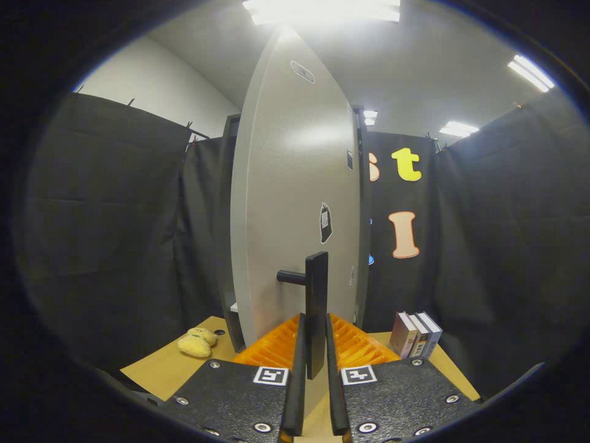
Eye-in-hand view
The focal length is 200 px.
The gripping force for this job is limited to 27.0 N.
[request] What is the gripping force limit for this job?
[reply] 27.0 N
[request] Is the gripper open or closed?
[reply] The gripper is partly open, with a gap between its fingers around the dark handle.
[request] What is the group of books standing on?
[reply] The books are standing on the tan, wood-coloured surface to the right.
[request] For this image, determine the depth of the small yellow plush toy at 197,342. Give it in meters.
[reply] 0.552 meters
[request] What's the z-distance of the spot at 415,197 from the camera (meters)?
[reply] 0.983 meters
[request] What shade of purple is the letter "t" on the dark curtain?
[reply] It isn't purple; it's yellow.
